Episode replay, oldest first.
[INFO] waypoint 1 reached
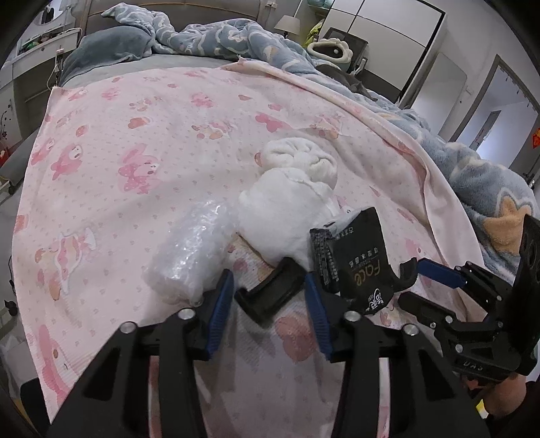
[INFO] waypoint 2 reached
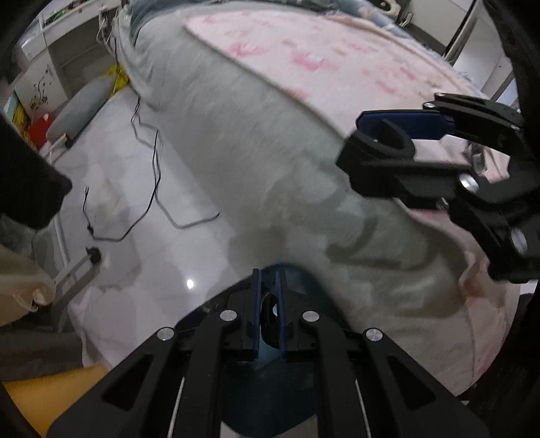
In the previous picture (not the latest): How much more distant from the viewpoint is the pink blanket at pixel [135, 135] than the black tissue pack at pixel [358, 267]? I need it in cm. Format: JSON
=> {"result_cm": 6.3}
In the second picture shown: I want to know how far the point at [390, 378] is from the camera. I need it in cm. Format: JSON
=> {"result_cm": 4.2}
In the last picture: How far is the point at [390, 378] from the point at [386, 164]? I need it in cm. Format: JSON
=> {"result_cm": 7.4}
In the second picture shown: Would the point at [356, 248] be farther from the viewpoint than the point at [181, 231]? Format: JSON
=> {"result": false}
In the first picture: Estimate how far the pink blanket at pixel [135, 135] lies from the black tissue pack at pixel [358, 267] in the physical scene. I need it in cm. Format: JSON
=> {"result_cm": 24.5}
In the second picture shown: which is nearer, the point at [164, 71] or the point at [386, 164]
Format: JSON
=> {"result": "point at [386, 164]"}
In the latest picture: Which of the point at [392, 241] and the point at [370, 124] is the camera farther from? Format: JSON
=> {"result": "point at [392, 241]"}
